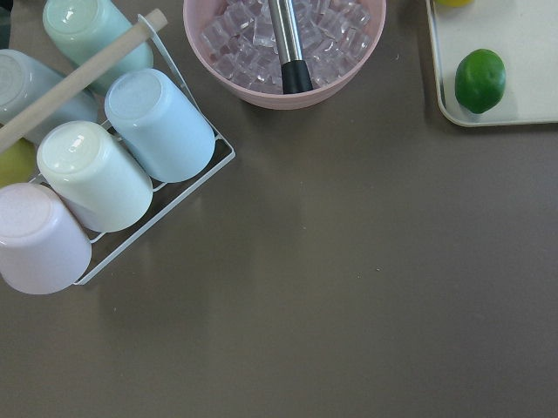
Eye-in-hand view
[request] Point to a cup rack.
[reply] x=158, y=217
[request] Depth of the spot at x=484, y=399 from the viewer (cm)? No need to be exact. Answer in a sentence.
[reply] From the viewpoint of this photo, the spot at x=484, y=399 is 41 centimeters away.
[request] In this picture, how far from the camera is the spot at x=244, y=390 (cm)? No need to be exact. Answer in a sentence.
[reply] The spot at x=244, y=390 lies at roughly 42 centimeters from the camera.
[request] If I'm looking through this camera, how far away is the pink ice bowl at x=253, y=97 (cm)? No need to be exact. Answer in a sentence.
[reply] Along the camera's viewing axis, the pink ice bowl at x=253, y=97 is 39 centimeters out.
